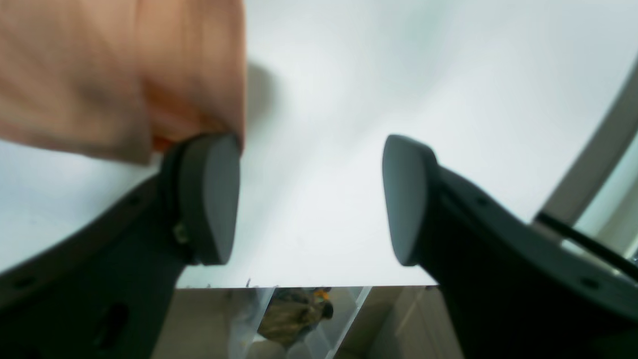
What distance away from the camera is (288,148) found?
0.172 m

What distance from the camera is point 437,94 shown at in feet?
0.646

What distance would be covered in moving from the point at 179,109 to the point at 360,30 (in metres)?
0.101

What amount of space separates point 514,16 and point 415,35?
0.244 ft

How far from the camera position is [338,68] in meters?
0.164

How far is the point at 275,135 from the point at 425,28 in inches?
4.10

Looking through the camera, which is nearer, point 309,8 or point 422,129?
point 309,8

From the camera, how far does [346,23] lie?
0.512 ft

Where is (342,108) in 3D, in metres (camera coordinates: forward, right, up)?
(0.175, 0.013, 0.040)

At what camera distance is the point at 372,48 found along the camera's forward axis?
167mm

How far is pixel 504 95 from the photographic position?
22.0 centimetres

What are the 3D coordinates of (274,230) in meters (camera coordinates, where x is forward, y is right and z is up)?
(0.193, -0.028, -0.032)

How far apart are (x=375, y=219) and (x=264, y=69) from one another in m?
0.126

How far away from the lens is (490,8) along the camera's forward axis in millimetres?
185

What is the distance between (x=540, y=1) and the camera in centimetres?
19.8

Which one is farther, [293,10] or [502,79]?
[502,79]

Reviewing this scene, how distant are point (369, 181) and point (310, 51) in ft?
0.295

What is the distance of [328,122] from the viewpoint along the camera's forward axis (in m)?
0.175

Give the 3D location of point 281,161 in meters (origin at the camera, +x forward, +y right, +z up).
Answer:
(0.174, -0.021, 0.010)

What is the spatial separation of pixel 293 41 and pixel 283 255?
0.422ft
